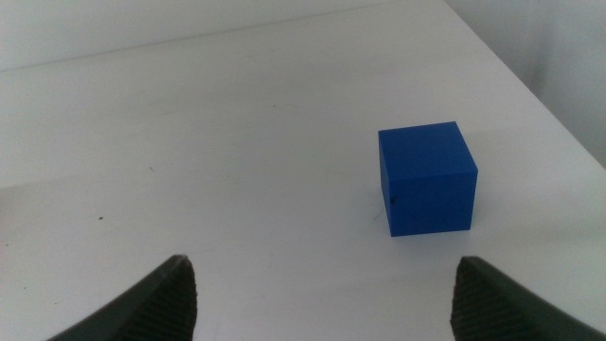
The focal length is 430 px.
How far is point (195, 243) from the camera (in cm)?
30.4
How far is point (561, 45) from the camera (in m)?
0.57
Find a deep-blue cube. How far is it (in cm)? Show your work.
Pixel: (428, 165)
Endpoints: (424, 125), (434, 232)
Size in the image = √((434 - 424)² + (232 - 125)²) = 107 px
Physical size ≈ 6.9 cm
Depth = focal length · physical size / size in the image = 430 · 6.9 / 107 = 27.7 cm
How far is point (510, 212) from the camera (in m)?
0.28
